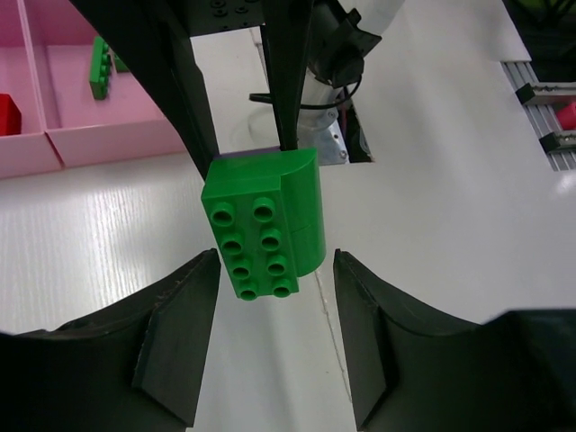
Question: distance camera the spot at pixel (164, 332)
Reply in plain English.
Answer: About 9 cm.

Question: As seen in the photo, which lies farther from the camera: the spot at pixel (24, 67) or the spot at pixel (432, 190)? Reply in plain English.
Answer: The spot at pixel (432, 190), it's more distant.

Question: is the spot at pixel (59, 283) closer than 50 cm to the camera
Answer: yes

